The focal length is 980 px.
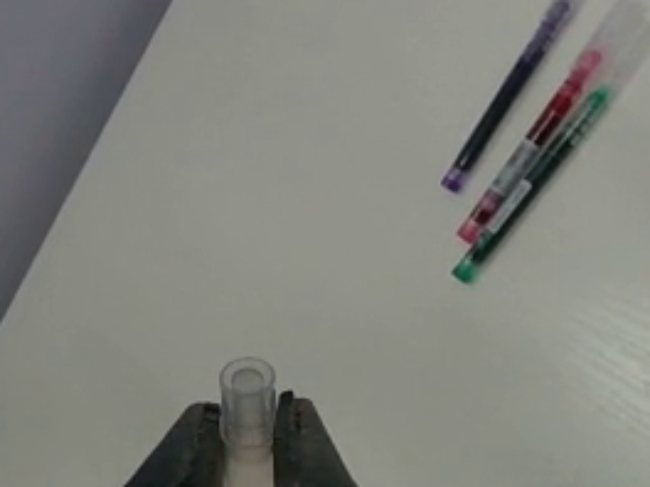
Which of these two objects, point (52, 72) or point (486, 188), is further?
point (52, 72)

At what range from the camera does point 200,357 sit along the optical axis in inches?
23.34

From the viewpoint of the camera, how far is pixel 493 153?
19.73 inches

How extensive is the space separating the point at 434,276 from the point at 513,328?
5.6 centimetres

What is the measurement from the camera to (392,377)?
1.618 feet

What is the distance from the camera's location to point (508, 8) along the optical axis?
528 mm

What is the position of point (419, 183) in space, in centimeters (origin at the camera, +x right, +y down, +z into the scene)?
(5.0, -3.2, 52.5)

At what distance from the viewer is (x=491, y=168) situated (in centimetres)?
49.8

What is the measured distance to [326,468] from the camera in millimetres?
115

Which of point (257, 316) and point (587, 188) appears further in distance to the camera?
point (257, 316)

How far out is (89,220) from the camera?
72.9 centimetres

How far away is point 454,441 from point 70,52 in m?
0.464

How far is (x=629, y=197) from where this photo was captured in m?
0.442

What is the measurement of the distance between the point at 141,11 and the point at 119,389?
0.315 m

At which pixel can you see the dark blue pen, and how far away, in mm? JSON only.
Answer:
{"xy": [501, 111], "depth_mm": 506}

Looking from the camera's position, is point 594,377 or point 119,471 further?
point 594,377

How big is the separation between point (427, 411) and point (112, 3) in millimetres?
449

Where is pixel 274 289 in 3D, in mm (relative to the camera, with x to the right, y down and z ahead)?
(-30, 27, 571)
